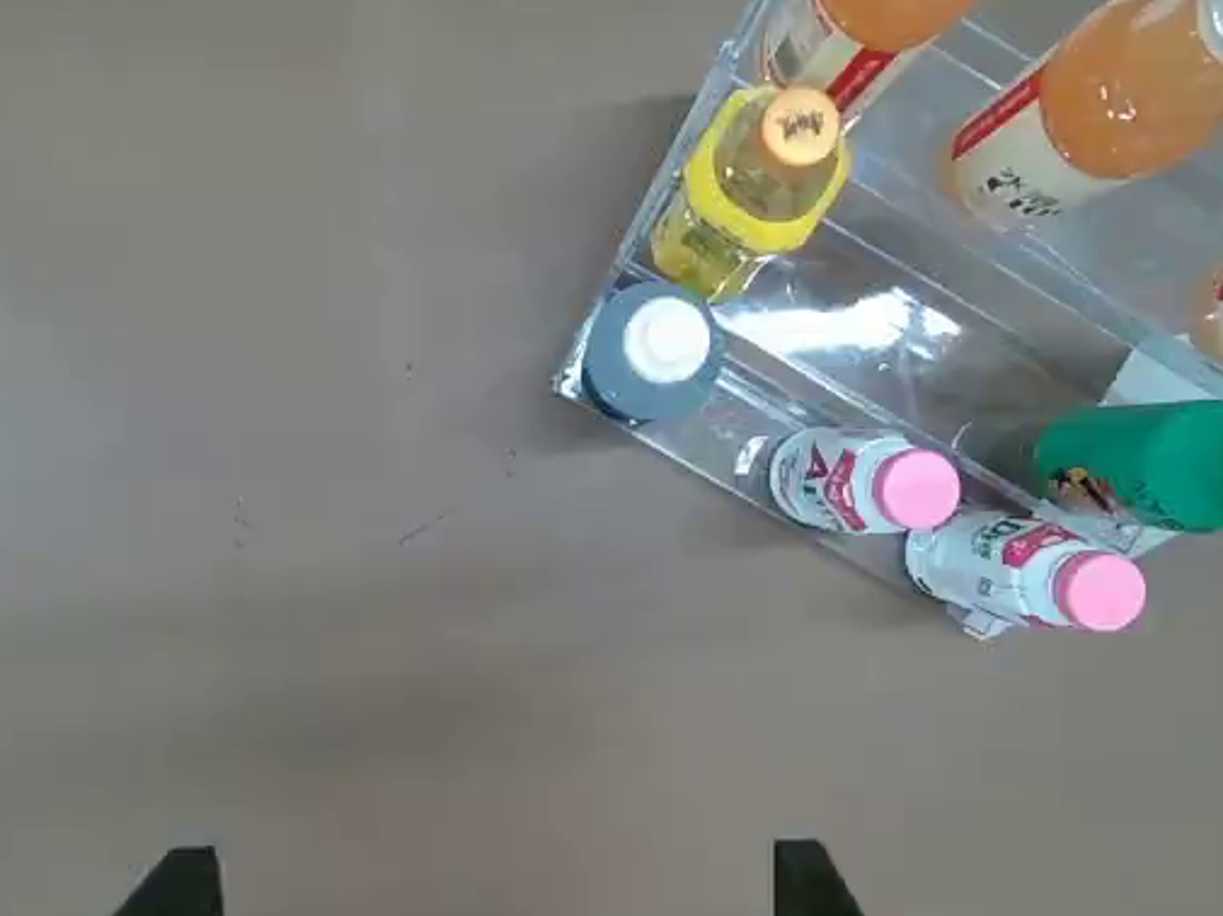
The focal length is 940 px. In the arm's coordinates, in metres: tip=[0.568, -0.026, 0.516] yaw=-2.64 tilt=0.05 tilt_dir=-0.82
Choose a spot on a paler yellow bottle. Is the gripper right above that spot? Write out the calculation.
Paler yellow bottle: at (766, 170)
Going straight down, the gripper lands at: (557, 549)
Error right in the picture ≈ 0.086 m
Error up in the picture ≈ 0.171 m
Picture right, in the arm's axes = (cos(yaw), sin(yaw)) = (cos(-2.64), sin(-2.64)) = (-0.877, -0.481)
Picture up, in the arm's axes = (-sin(yaw), cos(yaw)) = (0.481, -0.877)
Move = error right · picture right + error up · picture up = 0.086 · (-0.877, -0.481) + 0.171 · (0.481, -0.877) = (0.007, -0.191) m
New position = tip + move = (0.568, -0.026) + (0.007, -0.191) = (0.575, -0.217) m
Length of the move = √(0.007² + (-0.191)²) = 0.191 m
Lined up (within 0.02 m)? 0.191 ≥ 0.02, so no
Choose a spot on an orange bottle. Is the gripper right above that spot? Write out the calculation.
Orange bottle: at (1132, 93)
Going straight down, the gripper lands at: (557, 549)
Error right in the picture ≈ 0.203 m
Error up in the picture ≈ 0.185 m
Picture right, in the arm's axes = (cos(yaw), sin(yaw)) = (cos(-2.64), sin(-2.64)) = (-0.877, -0.481)
Picture up, in the arm's axes = (-sin(yaw), cos(yaw)) = (0.481, -0.877)
Move = error right · picture right + error up · picture up = 0.203 · (-0.877, -0.481) + 0.185 · (0.481, -0.877) = (-0.089, -0.260) m
New position = tip + move = (0.568, -0.026) + (-0.089, -0.260) = (0.479, -0.286) m
Length of the move = √((-0.089)² + (-0.260)²) = 0.275 m
Lined up (within 0.02 m)? 0.275 ≥ 0.02, so no
